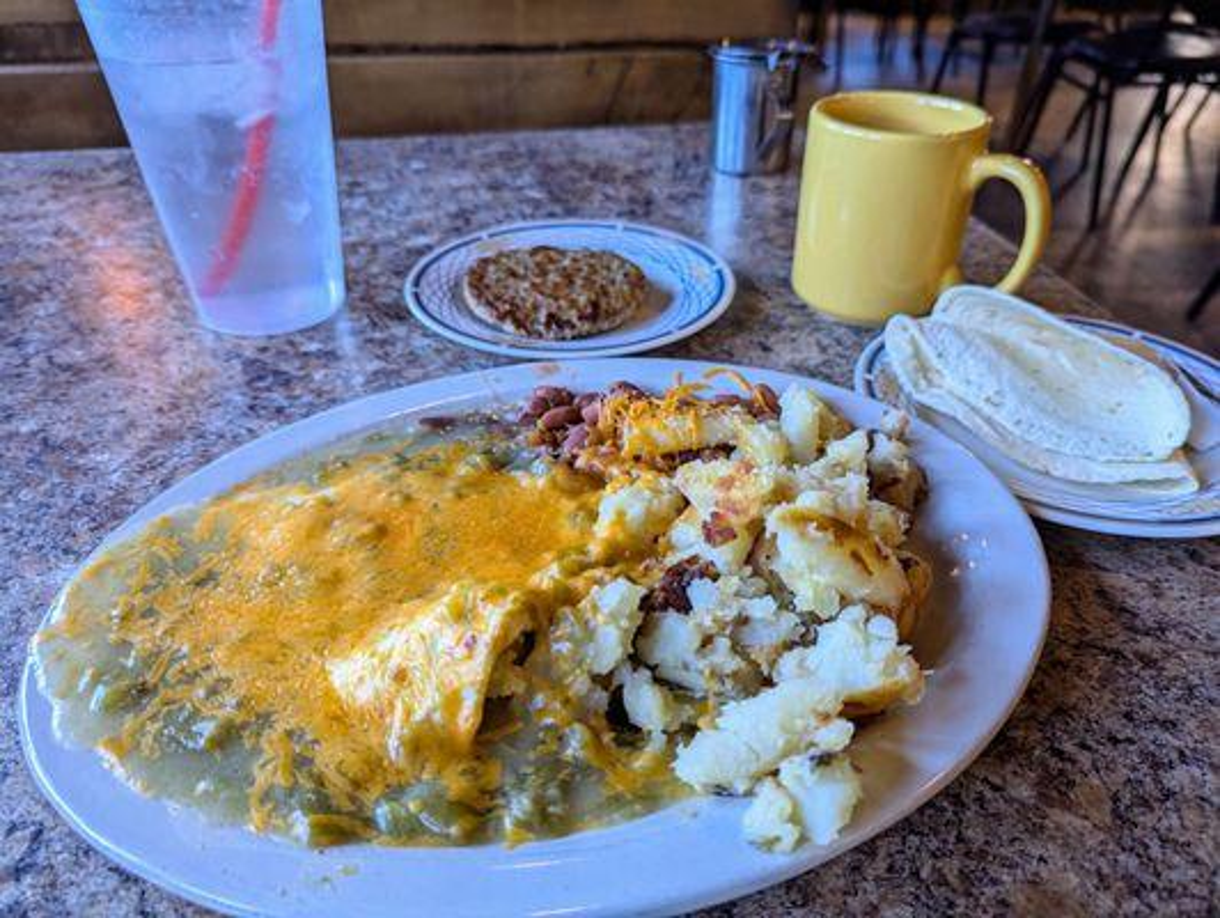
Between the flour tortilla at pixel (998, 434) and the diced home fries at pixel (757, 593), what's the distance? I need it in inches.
Somewhere around 5.7 inches.
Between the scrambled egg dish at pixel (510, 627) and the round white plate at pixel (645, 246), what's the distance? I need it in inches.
Somewhere around 12.5 inches.
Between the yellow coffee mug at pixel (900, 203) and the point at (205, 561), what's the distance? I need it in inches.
Somewhere around 12.4 inches.
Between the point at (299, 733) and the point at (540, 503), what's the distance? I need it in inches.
Somewhere around 4.8 inches.
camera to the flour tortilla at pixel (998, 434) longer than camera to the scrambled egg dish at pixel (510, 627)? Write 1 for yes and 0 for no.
1
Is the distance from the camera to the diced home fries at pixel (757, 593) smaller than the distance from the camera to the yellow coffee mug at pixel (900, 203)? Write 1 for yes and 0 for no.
1
